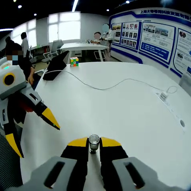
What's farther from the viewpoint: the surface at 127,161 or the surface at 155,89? surface at 155,89
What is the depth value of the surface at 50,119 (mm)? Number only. 138
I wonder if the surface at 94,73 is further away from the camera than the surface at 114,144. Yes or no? Yes
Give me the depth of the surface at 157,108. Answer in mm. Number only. 270
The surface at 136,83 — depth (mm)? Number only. 416
